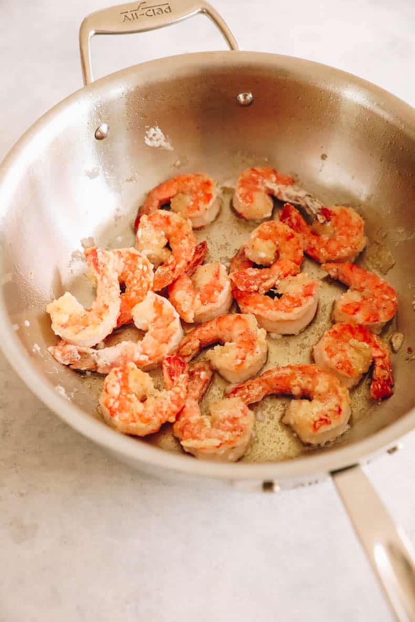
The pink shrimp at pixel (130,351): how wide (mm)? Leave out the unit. 41
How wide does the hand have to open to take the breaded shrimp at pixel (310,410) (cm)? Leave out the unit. 4.5
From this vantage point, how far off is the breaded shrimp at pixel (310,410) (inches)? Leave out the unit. 22.9
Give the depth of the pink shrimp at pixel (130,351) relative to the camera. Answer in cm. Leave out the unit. 61.1
